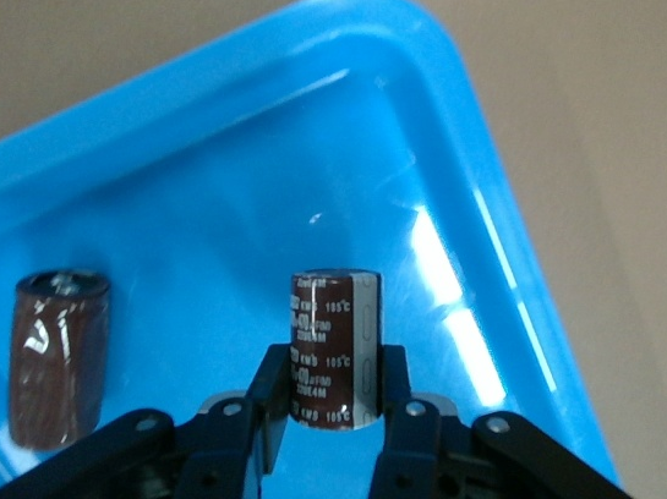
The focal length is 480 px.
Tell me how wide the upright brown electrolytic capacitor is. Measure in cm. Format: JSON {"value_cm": 2.8}
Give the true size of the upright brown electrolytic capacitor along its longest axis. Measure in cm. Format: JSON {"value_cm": 4.7}
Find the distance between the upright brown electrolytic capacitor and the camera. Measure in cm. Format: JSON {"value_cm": 14.2}
